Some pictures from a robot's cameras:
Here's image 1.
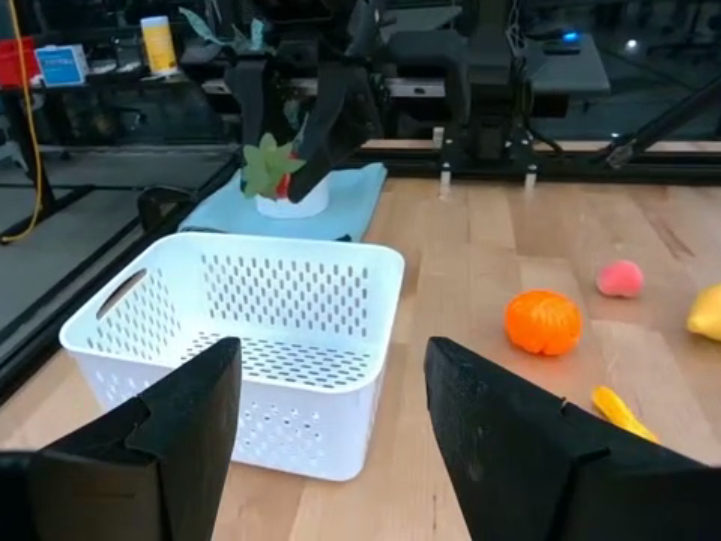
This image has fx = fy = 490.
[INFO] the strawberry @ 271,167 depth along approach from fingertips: 189 millimeters
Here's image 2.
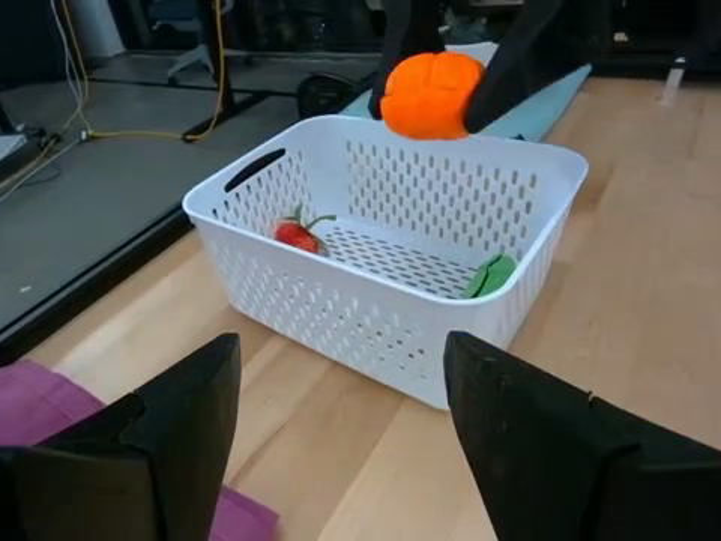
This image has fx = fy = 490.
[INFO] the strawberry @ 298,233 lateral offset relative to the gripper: left 7 millimeters
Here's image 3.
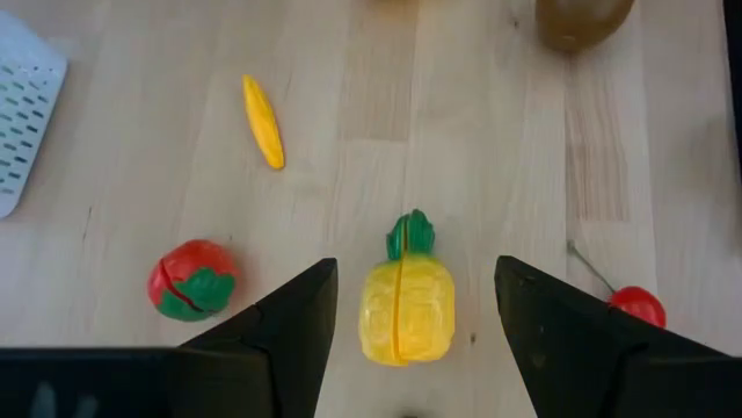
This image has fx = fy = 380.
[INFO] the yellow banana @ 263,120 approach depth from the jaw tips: 144 millimeters
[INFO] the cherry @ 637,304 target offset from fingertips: right 119 millimeters, then down 50 millimeters, then forward 61 millimeters
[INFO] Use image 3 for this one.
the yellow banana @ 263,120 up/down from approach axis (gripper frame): up 30 millimeters
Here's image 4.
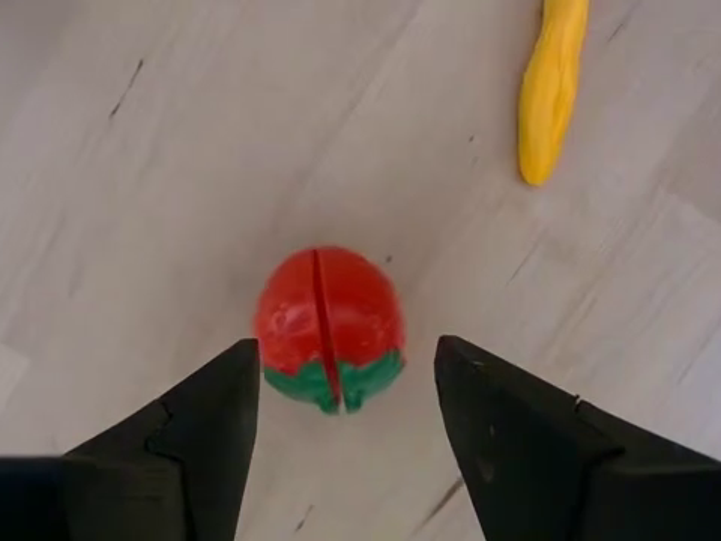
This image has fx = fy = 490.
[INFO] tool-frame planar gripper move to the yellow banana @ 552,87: right 67 millimeters, then up 59 millimeters
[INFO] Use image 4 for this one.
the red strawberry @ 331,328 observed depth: 119 millimeters
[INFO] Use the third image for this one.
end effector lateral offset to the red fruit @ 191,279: left 102 millimeters
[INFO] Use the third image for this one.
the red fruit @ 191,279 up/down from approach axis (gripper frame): down 40 millimeters
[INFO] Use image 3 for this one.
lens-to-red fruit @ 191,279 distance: 188 millimeters
